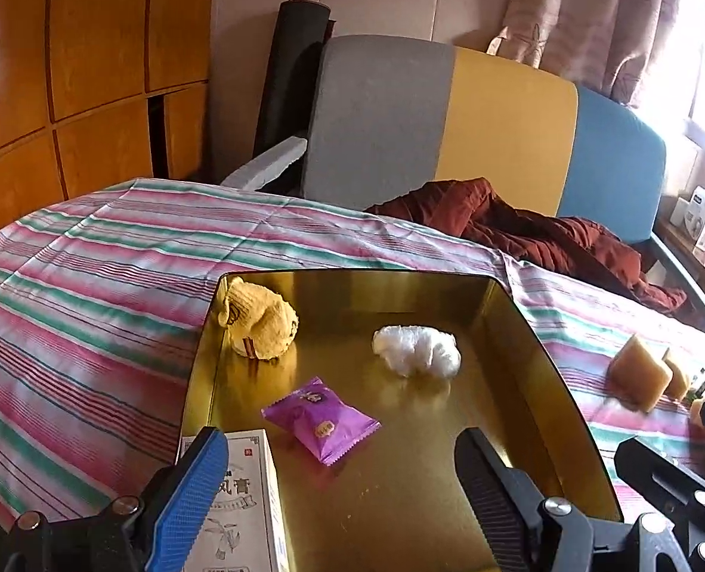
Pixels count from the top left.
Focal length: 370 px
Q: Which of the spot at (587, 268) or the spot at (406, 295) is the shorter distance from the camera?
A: spot at (406, 295)
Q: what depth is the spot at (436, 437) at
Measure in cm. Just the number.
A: 26.4
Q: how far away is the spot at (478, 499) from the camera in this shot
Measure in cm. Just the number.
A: 8.9
